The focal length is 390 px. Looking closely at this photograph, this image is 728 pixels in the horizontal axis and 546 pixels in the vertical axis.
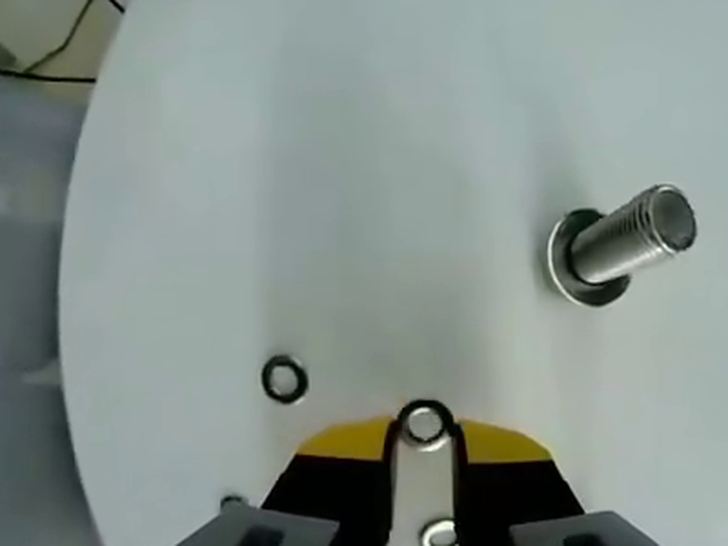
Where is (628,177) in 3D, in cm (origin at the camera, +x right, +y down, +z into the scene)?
(11.5, -4.1, 13.6)

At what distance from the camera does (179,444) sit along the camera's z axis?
5.73 inches

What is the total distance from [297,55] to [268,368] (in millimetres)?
145

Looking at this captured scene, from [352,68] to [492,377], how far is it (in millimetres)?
147

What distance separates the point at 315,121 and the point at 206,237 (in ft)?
0.227

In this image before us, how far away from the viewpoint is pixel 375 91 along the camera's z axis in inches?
6.19

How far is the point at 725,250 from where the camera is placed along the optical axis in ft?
0.406

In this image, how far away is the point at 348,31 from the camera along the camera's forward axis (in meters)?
0.165

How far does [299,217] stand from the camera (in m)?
0.153

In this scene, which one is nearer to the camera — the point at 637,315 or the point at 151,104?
the point at 637,315

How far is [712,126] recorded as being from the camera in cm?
13.2

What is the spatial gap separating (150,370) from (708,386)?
25.3 cm

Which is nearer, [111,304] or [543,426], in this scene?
[543,426]

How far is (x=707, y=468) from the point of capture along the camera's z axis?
0.359 ft

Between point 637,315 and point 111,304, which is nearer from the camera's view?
point 637,315

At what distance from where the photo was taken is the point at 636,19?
147 mm

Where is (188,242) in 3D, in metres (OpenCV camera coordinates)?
(-0.078, -0.012, 0.158)
